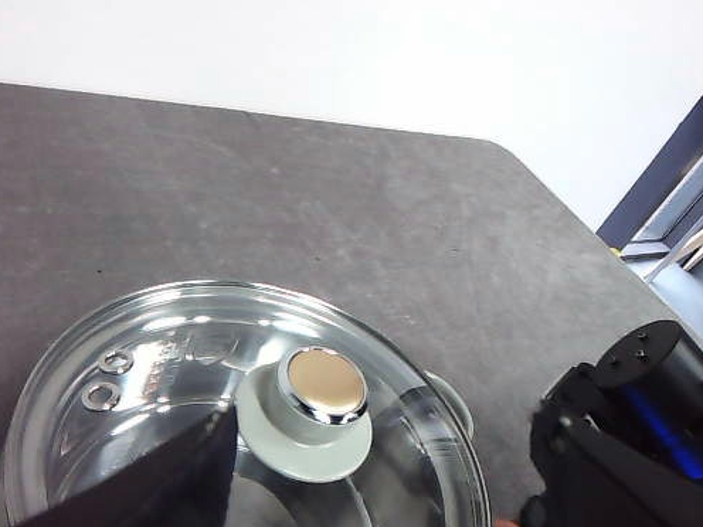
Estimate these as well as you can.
Question: Tell me the distance from the viewpoint to point x=398, y=55. [centimetres] Tell me briefly.
Answer: Maybe 91.8 cm.

Question: Which one is more in the foreground, point x=437, y=302 or the lid at x=251, y=422? Tell me briefly.
Answer: The lid at x=251, y=422, it seems.

Question: Camera-to-point x=196, y=140 range, in centimetres? Answer in a sentence.
Answer: It's roughly 75.0 cm from the lens.

Question: point x=261, y=488 further from lens than point x=183, y=146
Answer: Nope

Question: how far is it the lid at x=251, y=422 to point x=261, y=488
[centimetres] Tell me briefly.
Answer: About 16.9 cm apart.

